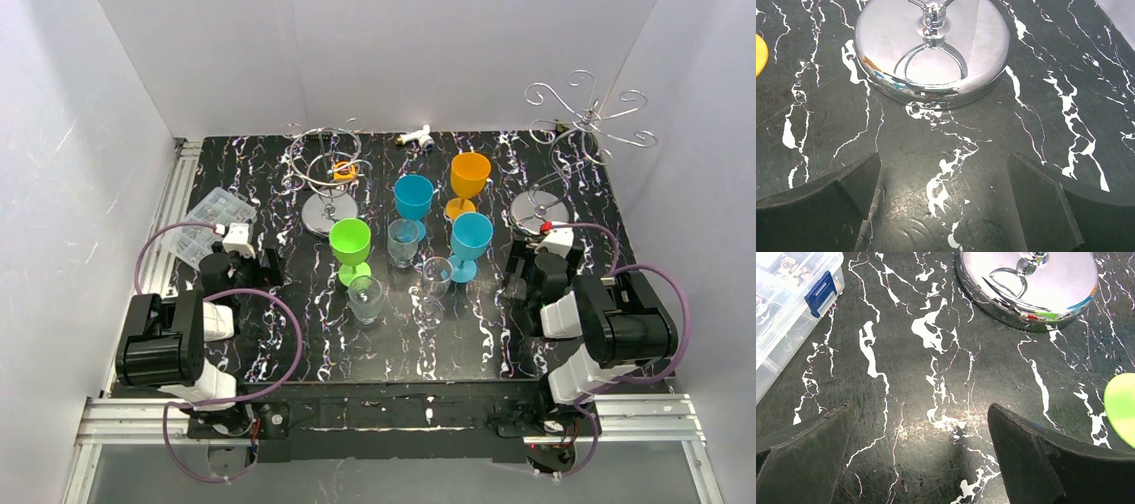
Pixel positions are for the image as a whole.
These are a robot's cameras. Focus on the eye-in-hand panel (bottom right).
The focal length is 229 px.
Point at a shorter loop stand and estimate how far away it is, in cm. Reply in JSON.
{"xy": [1027, 289], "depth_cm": 21.3}
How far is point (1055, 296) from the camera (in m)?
0.212
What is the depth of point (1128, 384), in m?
0.208
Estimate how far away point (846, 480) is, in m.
0.154
